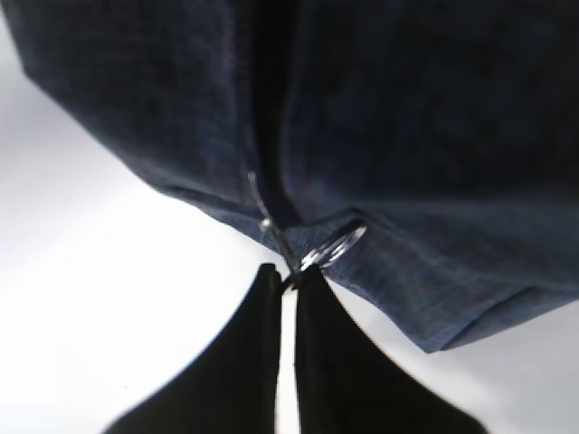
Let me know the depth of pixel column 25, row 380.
Around 18.4 cm.

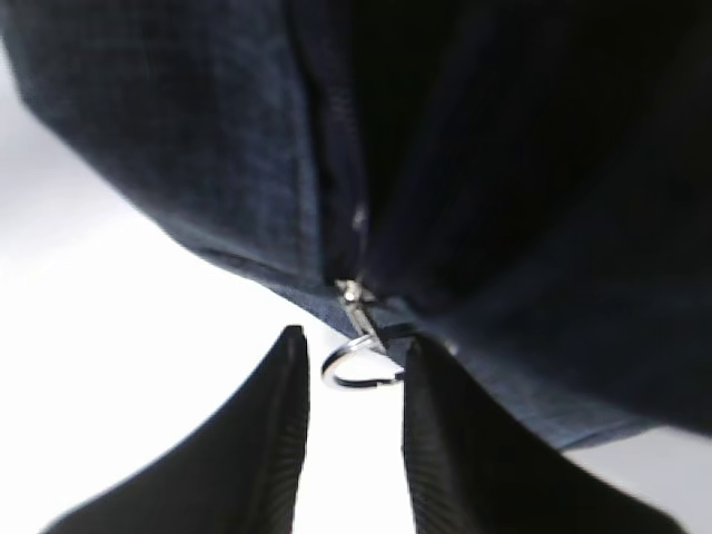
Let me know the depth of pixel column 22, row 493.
Around 18.0 cm.

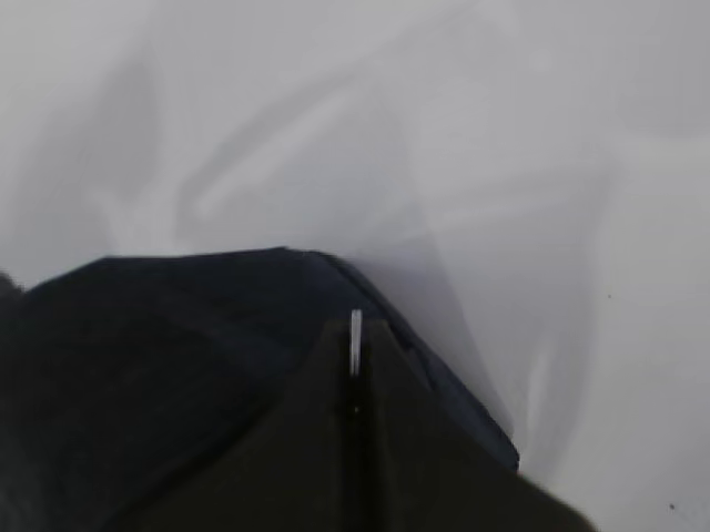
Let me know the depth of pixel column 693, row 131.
Around 24.0 cm.

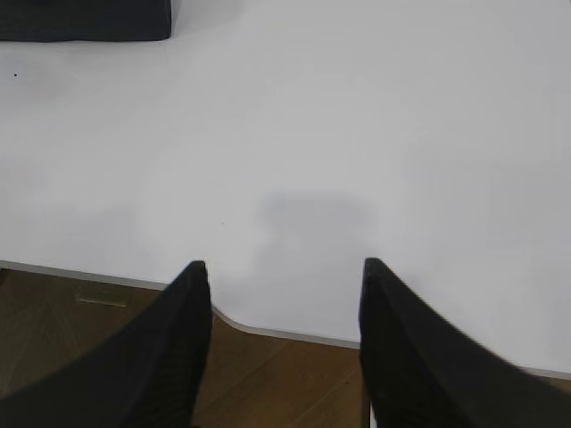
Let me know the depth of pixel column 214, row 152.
Around 43.0 cm.

